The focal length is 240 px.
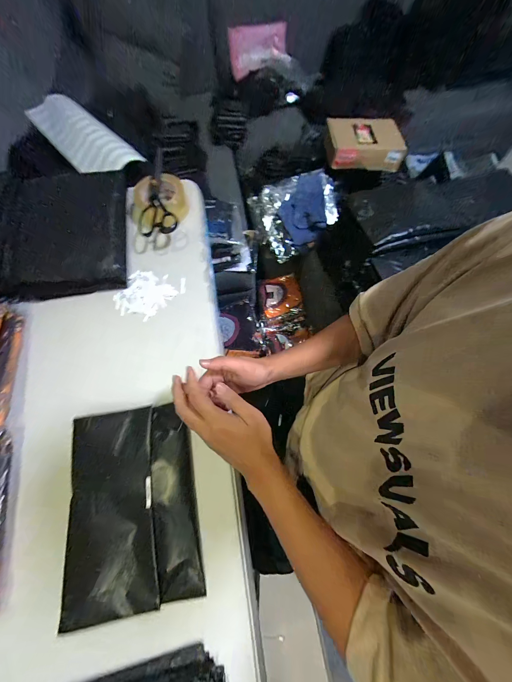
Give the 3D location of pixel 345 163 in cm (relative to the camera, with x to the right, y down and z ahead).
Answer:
(34.4, -68.0, 91.4)

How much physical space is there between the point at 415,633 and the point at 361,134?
1.28m

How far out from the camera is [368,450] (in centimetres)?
29.2

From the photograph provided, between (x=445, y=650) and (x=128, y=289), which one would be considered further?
(x=128, y=289)

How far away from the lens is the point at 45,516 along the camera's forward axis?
40.5 centimetres

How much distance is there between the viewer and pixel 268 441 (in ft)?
1.09

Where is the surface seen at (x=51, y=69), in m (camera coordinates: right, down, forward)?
(-0.590, -0.783, 0.689)

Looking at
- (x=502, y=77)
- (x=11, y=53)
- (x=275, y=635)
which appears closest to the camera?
(x=11, y=53)

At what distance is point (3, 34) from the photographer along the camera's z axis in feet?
2.06

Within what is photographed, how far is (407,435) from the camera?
245 millimetres

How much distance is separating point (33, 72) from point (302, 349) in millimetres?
1112

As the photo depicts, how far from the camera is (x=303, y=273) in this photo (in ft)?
3.62

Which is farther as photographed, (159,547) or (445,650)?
(159,547)

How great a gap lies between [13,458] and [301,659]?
124.0cm

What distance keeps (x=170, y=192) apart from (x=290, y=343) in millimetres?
688

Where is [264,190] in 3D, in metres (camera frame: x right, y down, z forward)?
(0.035, -0.599, 0.951)

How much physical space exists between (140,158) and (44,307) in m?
0.55

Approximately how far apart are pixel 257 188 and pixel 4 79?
1022 mm

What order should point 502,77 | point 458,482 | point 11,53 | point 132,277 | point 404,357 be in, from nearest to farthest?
1. point 458,482
2. point 404,357
3. point 132,277
4. point 11,53
5. point 502,77

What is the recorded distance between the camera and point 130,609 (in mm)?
329

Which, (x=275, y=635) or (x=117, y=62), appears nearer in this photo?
(x=117, y=62)

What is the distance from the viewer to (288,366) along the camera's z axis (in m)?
0.40

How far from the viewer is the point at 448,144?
126.3cm
